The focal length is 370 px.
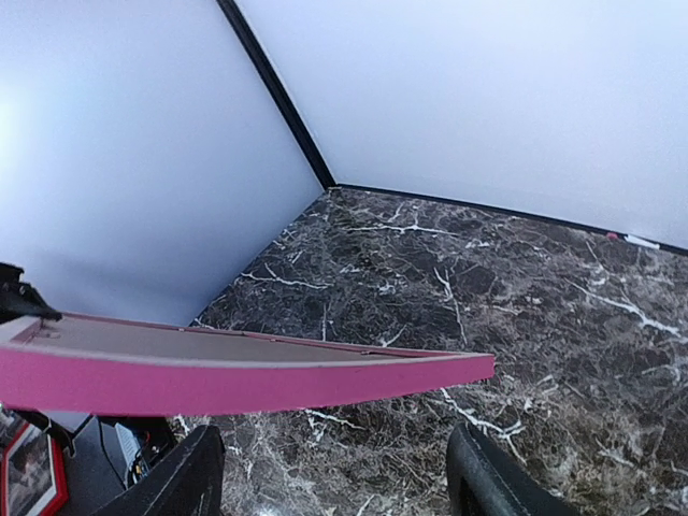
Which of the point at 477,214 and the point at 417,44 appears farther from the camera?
the point at 477,214

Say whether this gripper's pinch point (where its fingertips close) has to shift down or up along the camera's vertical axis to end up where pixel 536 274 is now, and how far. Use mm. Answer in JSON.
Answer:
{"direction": "up", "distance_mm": 27}

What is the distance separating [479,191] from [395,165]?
21.9 centimetres

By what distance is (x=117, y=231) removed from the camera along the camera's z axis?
726mm

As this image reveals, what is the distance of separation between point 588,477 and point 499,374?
184 mm

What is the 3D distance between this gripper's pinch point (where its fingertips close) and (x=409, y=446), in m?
0.391

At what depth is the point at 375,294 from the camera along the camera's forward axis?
0.649 m

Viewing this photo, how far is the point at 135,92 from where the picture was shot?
26.66 inches

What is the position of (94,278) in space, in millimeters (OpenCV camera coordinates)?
(-539, 45, 707)

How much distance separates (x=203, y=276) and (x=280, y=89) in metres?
0.519

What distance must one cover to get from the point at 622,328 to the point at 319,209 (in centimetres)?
74.4

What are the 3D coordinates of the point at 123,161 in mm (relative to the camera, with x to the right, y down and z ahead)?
(-464, -213, 700)

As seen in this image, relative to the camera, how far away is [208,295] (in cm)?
90.0

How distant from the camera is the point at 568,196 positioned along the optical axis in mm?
543

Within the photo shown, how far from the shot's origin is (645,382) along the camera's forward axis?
1.060 ft

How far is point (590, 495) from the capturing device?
27.4 centimetres

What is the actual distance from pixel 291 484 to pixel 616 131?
0.683 metres

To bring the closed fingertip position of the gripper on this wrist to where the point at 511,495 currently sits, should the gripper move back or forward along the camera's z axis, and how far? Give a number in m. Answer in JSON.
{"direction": "back", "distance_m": 0.037}

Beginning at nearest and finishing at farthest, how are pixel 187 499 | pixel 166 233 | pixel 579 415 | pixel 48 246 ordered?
1. pixel 187 499
2. pixel 579 415
3. pixel 48 246
4. pixel 166 233

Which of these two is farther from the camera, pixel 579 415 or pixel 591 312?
pixel 591 312

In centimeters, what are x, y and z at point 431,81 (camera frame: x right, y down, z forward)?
(17.2, -31.3, 58.4)

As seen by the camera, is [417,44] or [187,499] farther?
[417,44]

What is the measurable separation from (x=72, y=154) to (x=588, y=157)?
962 millimetres

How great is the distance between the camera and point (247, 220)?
0.937 m

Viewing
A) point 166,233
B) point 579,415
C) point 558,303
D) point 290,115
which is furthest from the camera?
point 290,115

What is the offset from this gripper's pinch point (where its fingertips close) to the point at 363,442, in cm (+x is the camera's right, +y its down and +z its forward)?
(4.0, 19.6, 36.1)

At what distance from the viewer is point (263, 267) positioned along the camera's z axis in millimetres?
871
